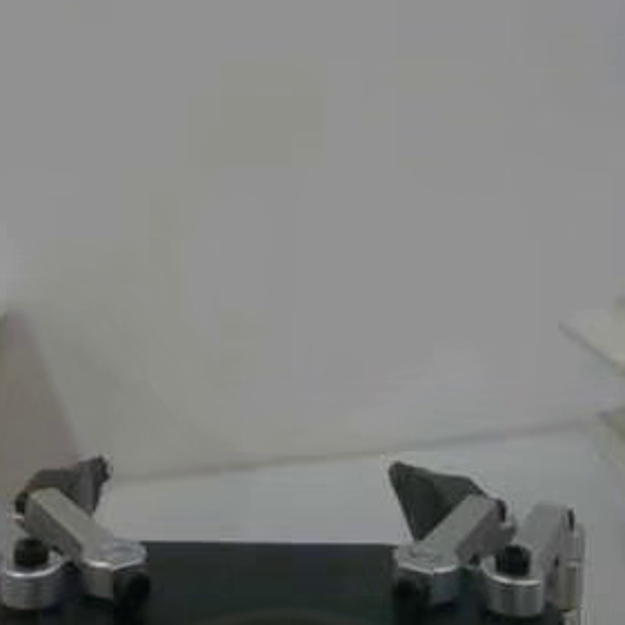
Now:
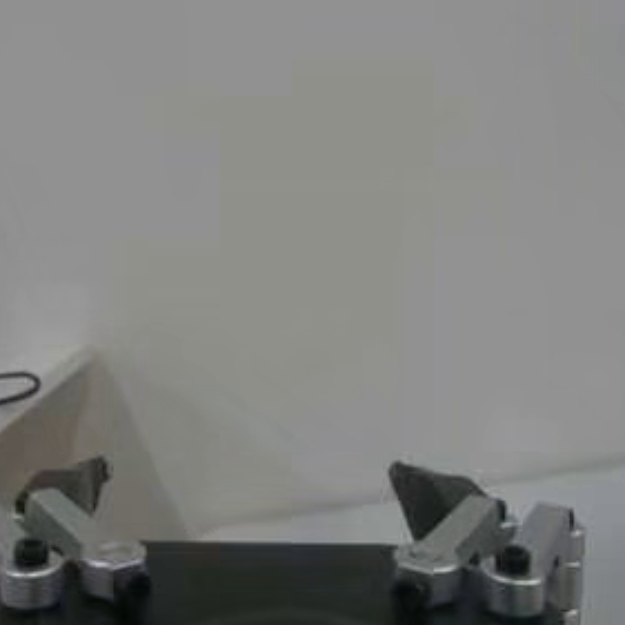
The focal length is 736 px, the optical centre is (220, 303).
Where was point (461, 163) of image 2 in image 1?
[375, 141]
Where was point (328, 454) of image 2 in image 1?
[234, 416]
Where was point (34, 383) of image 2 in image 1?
out of view
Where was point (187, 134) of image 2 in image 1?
[113, 95]
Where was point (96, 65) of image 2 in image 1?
[25, 19]
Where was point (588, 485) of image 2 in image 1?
[469, 454]
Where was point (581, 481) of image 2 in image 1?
[468, 451]
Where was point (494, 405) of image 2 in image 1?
[393, 376]
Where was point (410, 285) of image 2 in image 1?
[320, 257]
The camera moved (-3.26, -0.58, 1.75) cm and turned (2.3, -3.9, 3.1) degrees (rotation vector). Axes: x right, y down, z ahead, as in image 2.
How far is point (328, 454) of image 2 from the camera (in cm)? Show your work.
Match in image 1: (234, 416)
Lens distortion: small
With the camera's turn undone = (234, 416) rotated by (-2.3, 3.9, -3.1) degrees = (291, 445)
Disparity in x = 291 - 328 = -37 px
Pixels from centre = 291 - 220 = 71 px
Depth = (focal length * move right - pixels from centre * move ahead) / disparity = (736 * (-3.26) - 71 * 1.75) / (-37) = (-2399.36 - 124.25) / (-37) = -2523.61 / (-37) = 68.2 cm
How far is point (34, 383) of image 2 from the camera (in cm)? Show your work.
Match in image 1: out of view, so can't triangulate
Depth by eye ~ 56.0 cm
